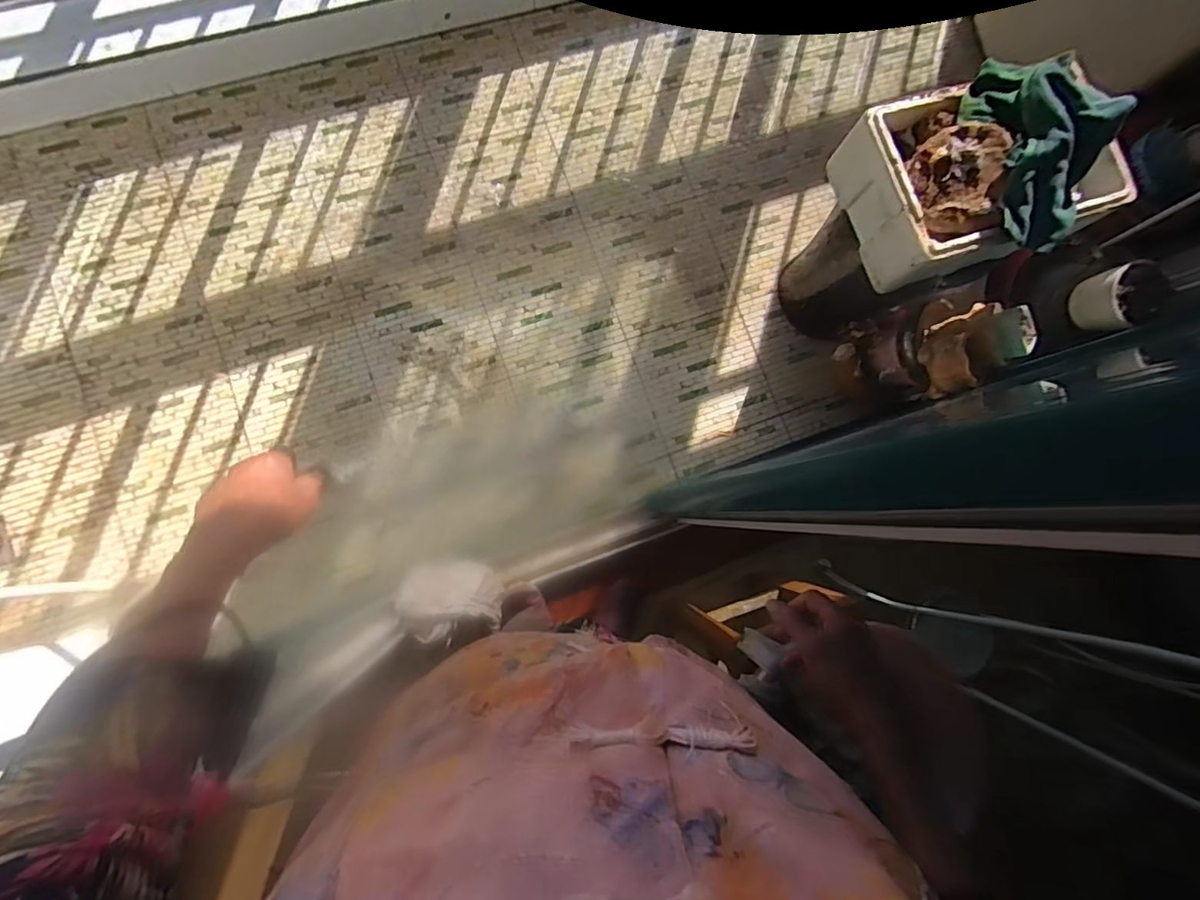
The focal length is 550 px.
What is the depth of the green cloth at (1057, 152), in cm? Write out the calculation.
Opposite edges: (1078, 72), (1000, 226)
Actual size ~ 26.2 cm
Size in the image = sqrt((1078 - 1000)**2 + (226 - 72)**2) = 173 px
Distance from the camera = focal length * actual size / size in the image = 550 * 26.2 / 173 = 83.3 cm
